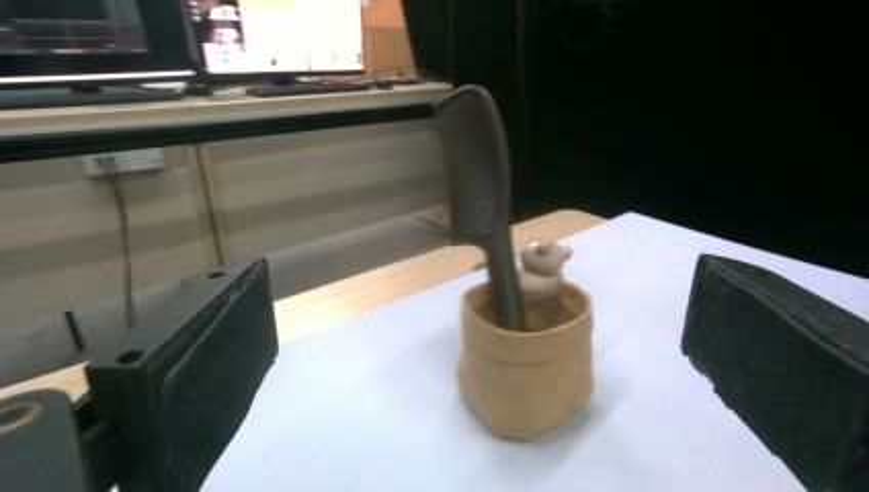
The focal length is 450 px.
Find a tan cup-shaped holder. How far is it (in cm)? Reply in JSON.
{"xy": [525, 380], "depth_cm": 24.2}
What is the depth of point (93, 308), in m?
1.46
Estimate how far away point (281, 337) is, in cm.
38.8
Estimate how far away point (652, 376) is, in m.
0.32
